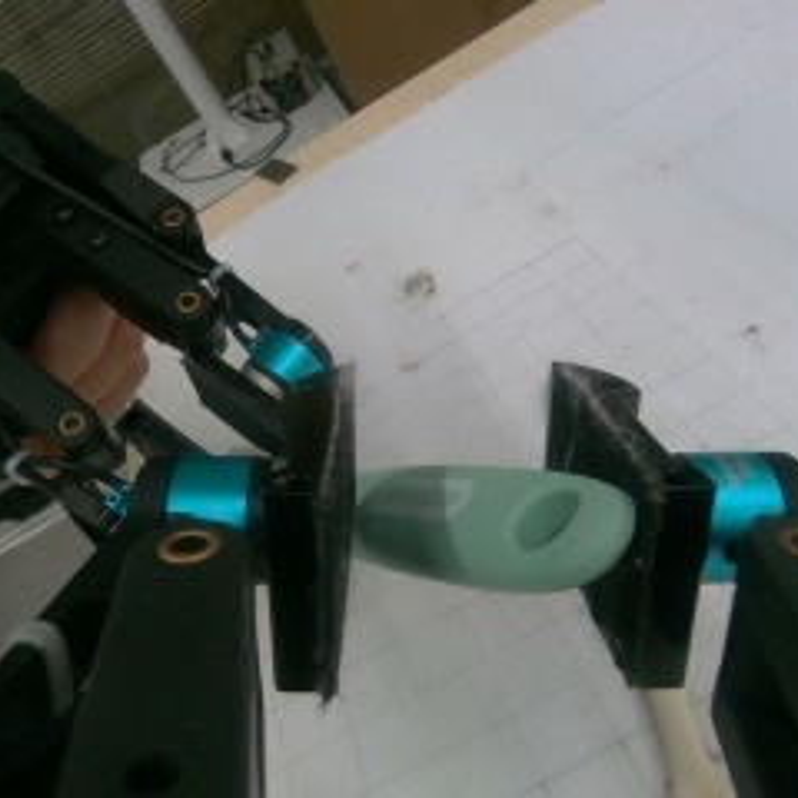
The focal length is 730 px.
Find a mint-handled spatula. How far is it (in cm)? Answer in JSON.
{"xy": [513, 530], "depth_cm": 8.2}
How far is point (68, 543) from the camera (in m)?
1.423
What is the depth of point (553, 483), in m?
0.083
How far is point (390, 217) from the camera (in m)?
0.411
